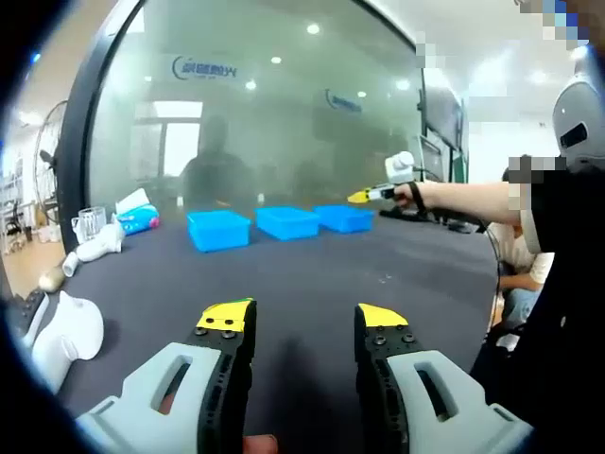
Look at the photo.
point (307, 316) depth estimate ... 203 mm.
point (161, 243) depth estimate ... 367 mm.
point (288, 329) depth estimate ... 179 mm.
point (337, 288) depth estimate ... 265 mm.
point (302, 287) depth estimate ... 267 mm.
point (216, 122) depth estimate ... 554 mm.
